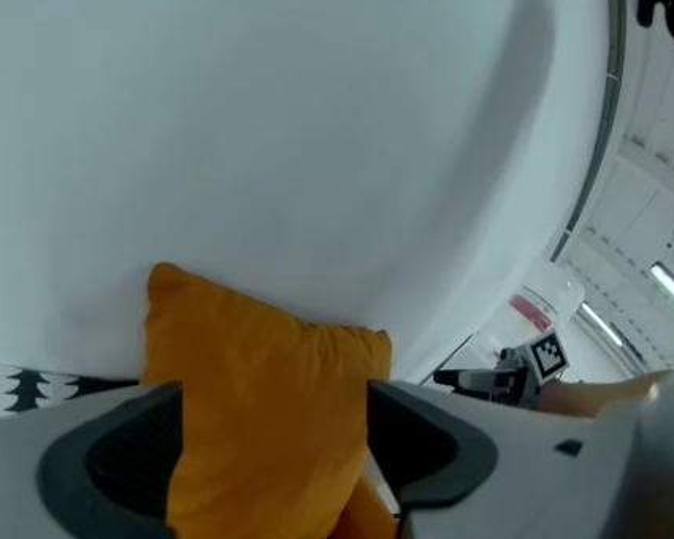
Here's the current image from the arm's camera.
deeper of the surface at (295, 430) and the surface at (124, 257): The surface at (295, 430)
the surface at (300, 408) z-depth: 21 cm
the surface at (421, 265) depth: 42 cm
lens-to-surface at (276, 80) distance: 13 cm
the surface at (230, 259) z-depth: 19 cm
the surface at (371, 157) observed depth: 22 cm
